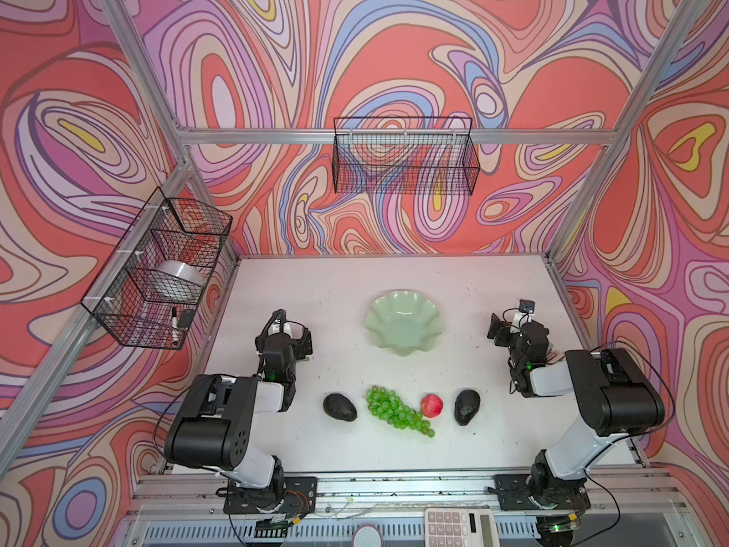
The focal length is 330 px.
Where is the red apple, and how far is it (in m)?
(431, 405), 0.834 m
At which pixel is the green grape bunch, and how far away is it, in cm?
(384, 403), 82.8 cm
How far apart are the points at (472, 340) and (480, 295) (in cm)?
18.8
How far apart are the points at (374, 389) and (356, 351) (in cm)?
15.6
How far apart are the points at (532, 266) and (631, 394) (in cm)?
80.6
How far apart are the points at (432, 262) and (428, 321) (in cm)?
31.5
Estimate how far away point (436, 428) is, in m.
0.84
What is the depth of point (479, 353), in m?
1.01
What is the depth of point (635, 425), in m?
0.49
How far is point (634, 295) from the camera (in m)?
0.88
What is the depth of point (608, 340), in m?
0.99
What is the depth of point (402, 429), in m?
0.83
